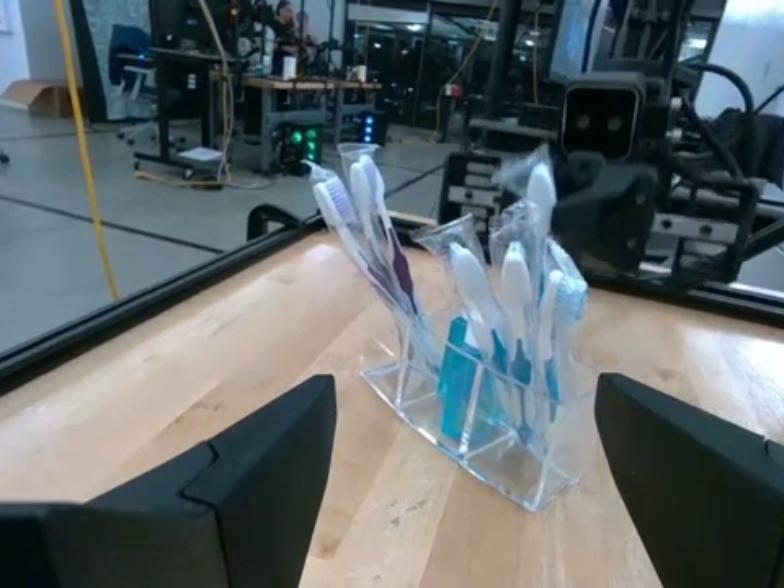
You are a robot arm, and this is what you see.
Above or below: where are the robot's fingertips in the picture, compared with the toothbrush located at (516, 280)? Below
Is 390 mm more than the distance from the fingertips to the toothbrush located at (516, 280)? Yes
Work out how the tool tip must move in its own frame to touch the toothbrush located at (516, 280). Right by 40 mm, then down by 25 mm, then forward by 153 mm
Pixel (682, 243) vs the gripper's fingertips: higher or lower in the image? Higher
